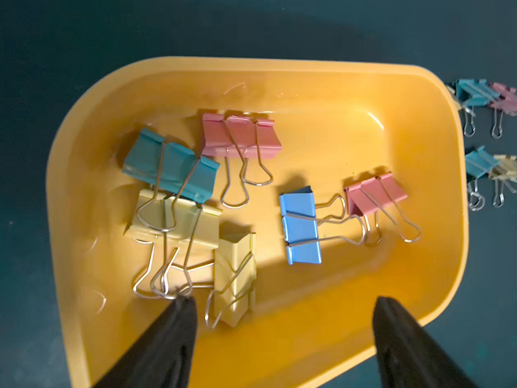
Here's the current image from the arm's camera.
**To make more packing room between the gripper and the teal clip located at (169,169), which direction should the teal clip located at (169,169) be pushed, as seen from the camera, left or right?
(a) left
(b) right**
(a)

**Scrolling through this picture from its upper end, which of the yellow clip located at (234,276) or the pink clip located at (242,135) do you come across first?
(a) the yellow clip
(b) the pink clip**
(b)

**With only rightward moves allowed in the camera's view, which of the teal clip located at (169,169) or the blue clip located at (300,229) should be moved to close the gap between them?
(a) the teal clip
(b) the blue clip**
(a)

